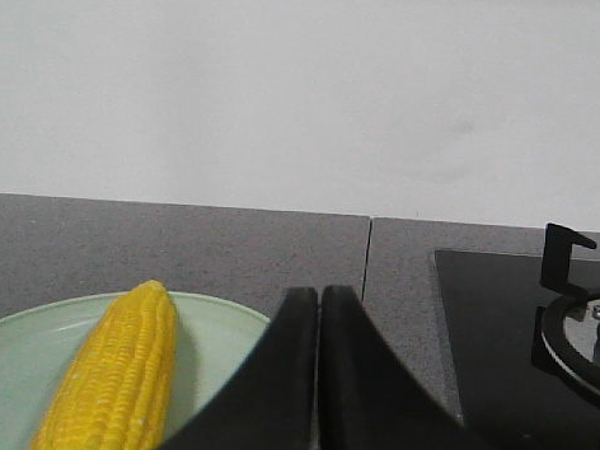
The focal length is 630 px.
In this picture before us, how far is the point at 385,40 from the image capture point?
606 mm

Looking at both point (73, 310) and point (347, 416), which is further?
point (73, 310)

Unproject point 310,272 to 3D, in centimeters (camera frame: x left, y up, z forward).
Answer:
(-0.9, -3.9, 52.9)

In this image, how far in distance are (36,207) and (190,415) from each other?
1.387 ft

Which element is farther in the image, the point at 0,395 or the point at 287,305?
the point at 0,395

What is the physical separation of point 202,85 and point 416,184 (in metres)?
0.25

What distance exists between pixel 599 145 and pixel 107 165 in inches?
20.23

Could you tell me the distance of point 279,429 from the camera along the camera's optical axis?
74 millimetres

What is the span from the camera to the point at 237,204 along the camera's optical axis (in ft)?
2.26

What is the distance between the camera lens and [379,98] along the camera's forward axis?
2.059 ft

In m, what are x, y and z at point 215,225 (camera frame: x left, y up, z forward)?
(0.084, 0.000, 0.631)

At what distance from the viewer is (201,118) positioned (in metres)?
0.66

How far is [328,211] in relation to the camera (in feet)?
2.21

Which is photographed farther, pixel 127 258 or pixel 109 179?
pixel 109 179

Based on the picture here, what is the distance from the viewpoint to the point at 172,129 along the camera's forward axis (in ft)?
2.21

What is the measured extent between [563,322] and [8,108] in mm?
592

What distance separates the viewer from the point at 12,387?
0.35 metres

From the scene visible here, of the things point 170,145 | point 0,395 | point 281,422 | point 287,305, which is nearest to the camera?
point 281,422

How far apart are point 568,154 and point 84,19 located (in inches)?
20.12

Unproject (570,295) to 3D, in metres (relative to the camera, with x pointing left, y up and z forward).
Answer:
(-0.196, -0.051, 0.459)

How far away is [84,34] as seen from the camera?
65.2 cm

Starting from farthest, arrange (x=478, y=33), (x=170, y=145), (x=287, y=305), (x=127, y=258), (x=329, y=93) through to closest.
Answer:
(x=170, y=145) → (x=329, y=93) → (x=478, y=33) → (x=127, y=258) → (x=287, y=305)

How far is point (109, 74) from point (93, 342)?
419 millimetres
